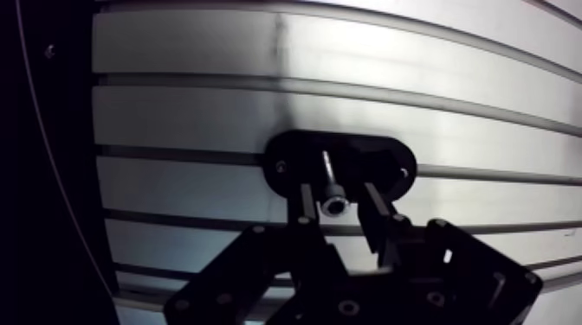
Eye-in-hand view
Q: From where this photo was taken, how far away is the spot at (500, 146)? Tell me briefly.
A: The spot at (500, 146) is at a depth of 22.1 cm.
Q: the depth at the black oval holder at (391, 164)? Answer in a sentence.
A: From where the picture was taken, the black oval holder at (391, 164) is about 21.0 cm away.
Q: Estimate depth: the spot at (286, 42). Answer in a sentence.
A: The z-distance from the camera to the spot at (286, 42) is 19.3 cm.
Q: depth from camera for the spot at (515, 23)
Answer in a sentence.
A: The spot at (515, 23) has a depth from the camera of 18.8 cm.
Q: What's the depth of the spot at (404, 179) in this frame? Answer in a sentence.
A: Relative to the camera, the spot at (404, 179) sits at a depth of 21.4 cm.
